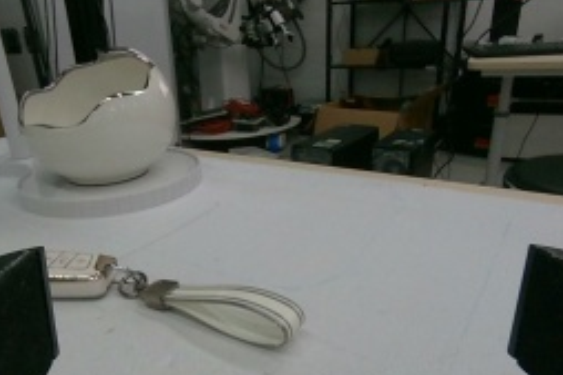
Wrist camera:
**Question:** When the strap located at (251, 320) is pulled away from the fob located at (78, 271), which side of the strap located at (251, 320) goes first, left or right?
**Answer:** Right.

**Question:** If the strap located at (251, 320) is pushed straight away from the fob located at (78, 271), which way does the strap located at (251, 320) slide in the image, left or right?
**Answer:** Right.

